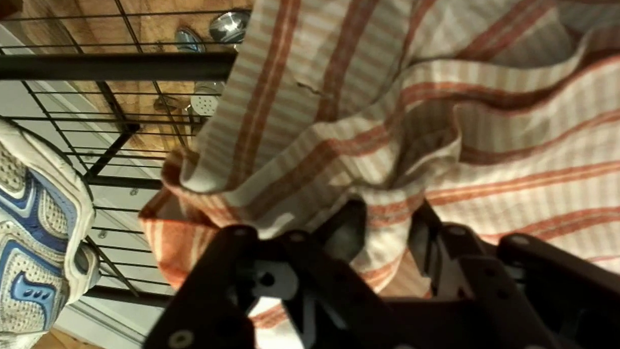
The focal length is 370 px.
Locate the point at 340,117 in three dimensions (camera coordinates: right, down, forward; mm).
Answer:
(12, -22, 146)

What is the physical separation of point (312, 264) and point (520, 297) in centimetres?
5.3

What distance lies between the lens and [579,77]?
0.420ft

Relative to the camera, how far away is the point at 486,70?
133 mm

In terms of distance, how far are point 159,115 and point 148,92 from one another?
0.134 ft

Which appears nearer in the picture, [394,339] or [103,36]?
[394,339]

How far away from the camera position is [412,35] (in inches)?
5.29

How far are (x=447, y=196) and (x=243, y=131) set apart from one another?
8.5 cm

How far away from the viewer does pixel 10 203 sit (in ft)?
0.726

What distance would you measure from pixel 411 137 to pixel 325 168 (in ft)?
0.119

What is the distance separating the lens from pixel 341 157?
14.2 centimetres

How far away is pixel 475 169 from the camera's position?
14.0 centimetres

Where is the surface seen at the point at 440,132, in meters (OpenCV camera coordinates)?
(0.050, -0.016, 0.142)

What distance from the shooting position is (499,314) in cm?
7.9

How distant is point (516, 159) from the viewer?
0.456 feet

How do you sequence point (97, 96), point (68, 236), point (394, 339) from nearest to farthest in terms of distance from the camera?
point (394, 339)
point (68, 236)
point (97, 96)

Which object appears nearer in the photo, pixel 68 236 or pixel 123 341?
pixel 68 236

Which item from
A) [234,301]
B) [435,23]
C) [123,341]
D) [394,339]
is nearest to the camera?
[394,339]

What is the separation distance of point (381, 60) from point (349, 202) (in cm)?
5.5

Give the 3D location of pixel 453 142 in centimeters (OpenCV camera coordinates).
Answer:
(5.3, -1.2, 13.5)

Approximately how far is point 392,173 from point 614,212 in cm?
8.8

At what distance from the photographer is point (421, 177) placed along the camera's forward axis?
0.445 feet

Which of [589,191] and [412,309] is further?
[589,191]
